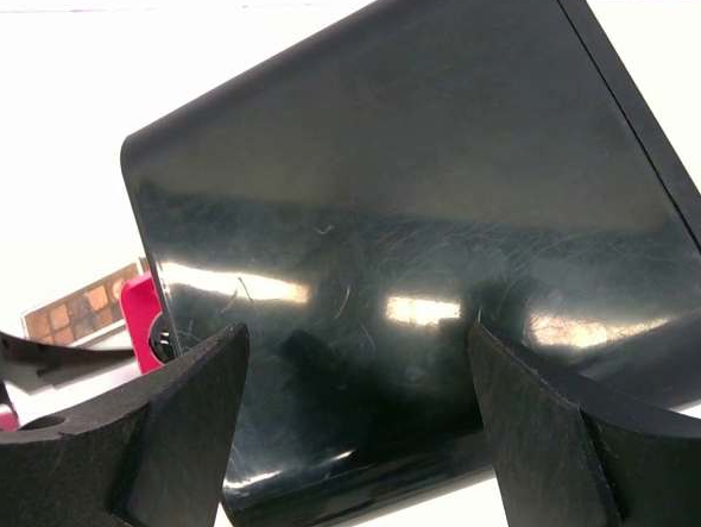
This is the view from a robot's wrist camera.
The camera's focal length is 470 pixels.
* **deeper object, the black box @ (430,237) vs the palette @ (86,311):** palette
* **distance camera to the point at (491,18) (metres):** 0.158
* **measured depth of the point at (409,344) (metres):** 0.150
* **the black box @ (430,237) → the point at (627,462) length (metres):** 0.098
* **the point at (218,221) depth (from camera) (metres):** 0.173
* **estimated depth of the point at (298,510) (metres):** 0.156
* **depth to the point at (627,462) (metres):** 0.061
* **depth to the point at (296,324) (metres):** 0.161
